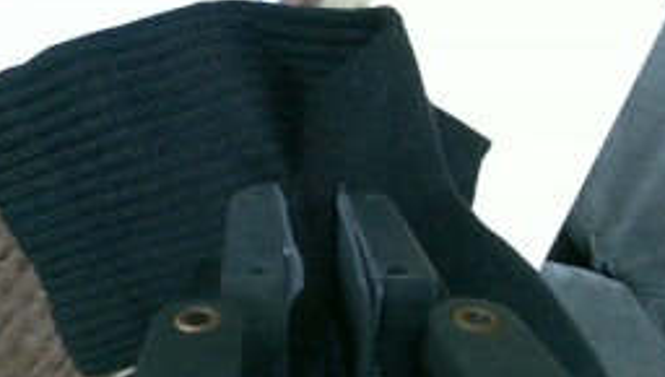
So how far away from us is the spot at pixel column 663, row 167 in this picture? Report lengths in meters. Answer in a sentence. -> The range from the camera to the spot at pixel column 663, row 167 is 0.455 meters.
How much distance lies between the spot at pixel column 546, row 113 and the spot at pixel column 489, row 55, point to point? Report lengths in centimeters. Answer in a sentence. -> The spot at pixel column 546, row 113 and the spot at pixel column 489, row 55 are 4.5 centimeters apart.
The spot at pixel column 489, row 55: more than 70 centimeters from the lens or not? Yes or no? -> no
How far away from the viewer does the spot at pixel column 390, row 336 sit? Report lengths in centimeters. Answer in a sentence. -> The spot at pixel column 390, row 336 is at a depth of 8.1 centimeters.
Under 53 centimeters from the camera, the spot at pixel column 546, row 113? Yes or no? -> yes
